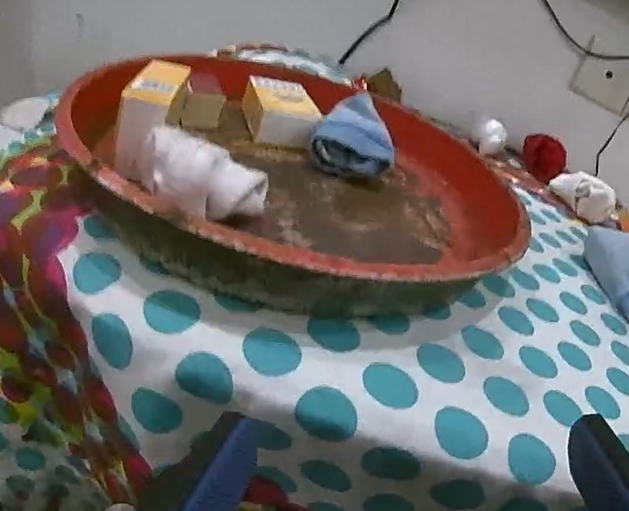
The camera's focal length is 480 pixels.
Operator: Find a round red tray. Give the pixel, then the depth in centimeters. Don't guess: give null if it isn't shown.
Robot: (495, 213), 33.2 centimetres
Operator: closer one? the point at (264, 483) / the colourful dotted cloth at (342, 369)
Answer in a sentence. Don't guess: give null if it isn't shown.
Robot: In the depth comparison of the point at (264, 483) and the colourful dotted cloth at (342, 369), the closer one is the colourful dotted cloth at (342, 369).
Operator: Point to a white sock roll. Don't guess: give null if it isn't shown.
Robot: (202, 175)
